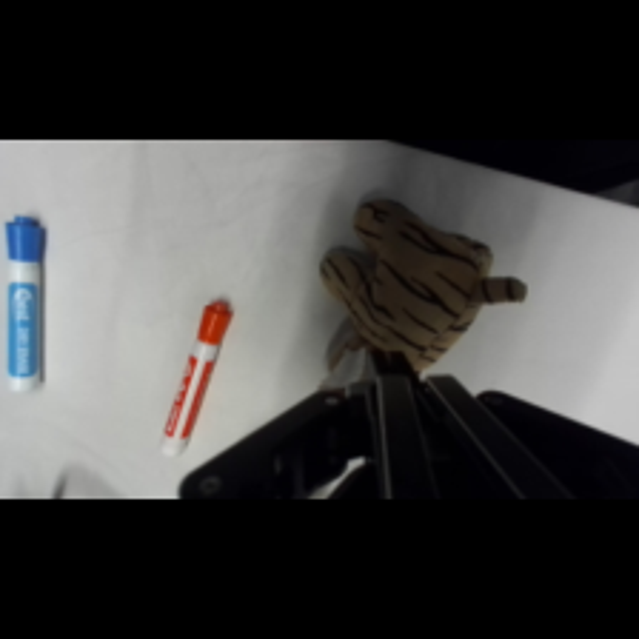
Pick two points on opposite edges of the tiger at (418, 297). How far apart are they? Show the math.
Actual span: about 9.6 cm
Endpoints: (332, 254), (472, 324)
Apparent span = sqrt((472 - 332)^2 + (324 - 254)^2) = 157 px
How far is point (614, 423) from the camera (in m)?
0.259
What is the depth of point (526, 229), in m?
0.230
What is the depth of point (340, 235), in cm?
23.4
